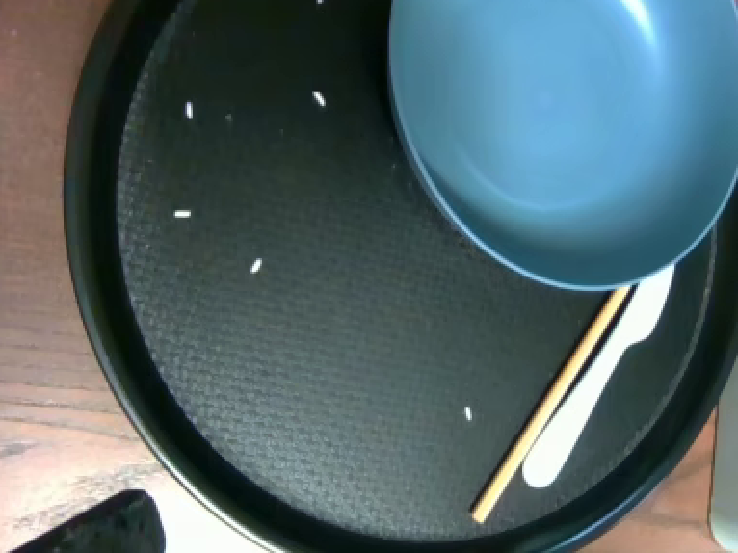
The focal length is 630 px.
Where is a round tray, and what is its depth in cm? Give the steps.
Location: (330, 355)
Edges: (78, 92), (667, 469)
Apparent size = √((667 − 78)² + (469 − 92)²) = 699 px
Physical size ≈ 33.8 cm
Distance = focal length × physical size / apparent size = 630 × 33.8 / 699 = 30.5 cm
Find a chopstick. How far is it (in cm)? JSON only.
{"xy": [540, 417], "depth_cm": 33.5}
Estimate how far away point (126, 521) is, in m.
0.09
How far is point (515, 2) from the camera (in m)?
0.32
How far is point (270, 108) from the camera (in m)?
0.28
